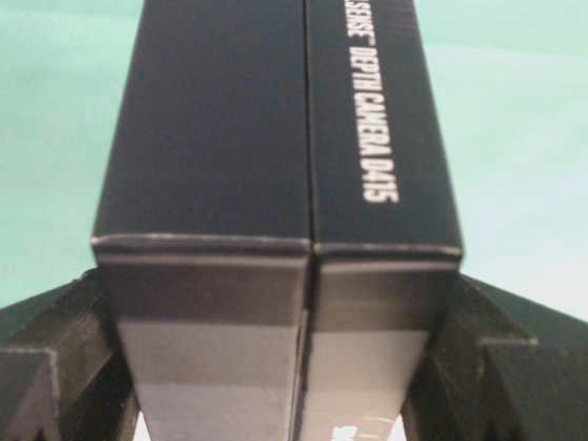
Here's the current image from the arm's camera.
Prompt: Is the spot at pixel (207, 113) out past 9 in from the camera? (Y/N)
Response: N

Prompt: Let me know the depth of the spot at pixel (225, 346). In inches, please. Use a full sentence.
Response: Seen from the camera, the spot at pixel (225, 346) lies at a depth of 4.5 in.

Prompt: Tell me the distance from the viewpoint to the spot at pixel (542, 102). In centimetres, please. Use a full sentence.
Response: From where the picture was taken, the spot at pixel (542, 102) is about 35.5 cm away.

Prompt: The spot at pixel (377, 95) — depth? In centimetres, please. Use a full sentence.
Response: The spot at pixel (377, 95) lies at roughly 11.7 cm from the camera.

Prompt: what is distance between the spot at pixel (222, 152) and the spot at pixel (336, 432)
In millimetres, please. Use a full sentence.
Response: Measured in 3D, the distance from the spot at pixel (222, 152) to the spot at pixel (336, 432) is 64 mm.

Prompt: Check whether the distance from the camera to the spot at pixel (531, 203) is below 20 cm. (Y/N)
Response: N

